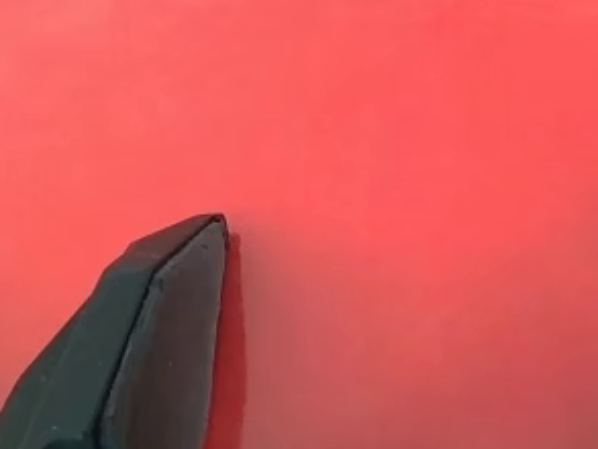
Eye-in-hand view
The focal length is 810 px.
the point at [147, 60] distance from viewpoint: 14.9 cm
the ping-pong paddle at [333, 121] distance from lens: 13.6 cm
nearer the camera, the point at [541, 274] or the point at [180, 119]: the point at [541, 274]
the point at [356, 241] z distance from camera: 12.7 cm
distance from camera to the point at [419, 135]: 13.2 cm
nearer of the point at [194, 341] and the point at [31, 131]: the point at [194, 341]
